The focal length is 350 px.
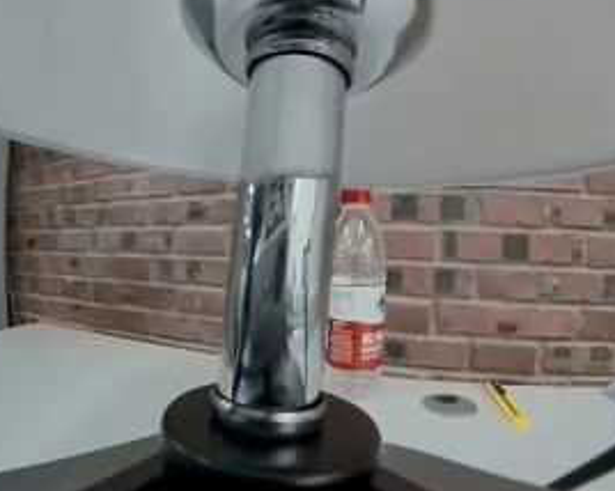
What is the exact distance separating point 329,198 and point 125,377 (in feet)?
1.335

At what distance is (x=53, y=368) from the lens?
363 mm

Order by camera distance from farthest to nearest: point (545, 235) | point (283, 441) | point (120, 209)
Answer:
point (120, 209) → point (545, 235) → point (283, 441)

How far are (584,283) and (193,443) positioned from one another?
628 mm

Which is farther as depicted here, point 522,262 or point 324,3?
point 522,262

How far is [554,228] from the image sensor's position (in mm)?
495

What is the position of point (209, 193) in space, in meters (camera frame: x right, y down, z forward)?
(-0.182, -0.099, 0.631)

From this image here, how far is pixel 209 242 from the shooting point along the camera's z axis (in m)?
0.631

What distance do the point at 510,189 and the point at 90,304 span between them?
34.51 inches

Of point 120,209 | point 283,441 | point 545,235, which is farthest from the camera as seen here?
point 120,209

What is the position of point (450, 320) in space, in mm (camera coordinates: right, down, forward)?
(229, 117, 533)

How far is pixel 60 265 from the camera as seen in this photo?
73.5 centimetres

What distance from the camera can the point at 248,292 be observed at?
65 mm

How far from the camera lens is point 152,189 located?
0.663 m

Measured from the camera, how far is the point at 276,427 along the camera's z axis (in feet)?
0.207

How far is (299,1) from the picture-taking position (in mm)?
69

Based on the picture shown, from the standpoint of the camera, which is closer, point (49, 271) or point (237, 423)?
point (237, 423)

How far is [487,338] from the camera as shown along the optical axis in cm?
52.0

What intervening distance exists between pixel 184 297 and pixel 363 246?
1.406 ft

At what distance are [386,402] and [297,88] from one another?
35.1 cm

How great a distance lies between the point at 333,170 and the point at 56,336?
631mm

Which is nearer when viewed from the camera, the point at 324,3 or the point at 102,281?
the point at 324,3

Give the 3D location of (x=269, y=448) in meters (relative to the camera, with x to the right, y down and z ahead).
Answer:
(-0.007, 0.039, 0.060)
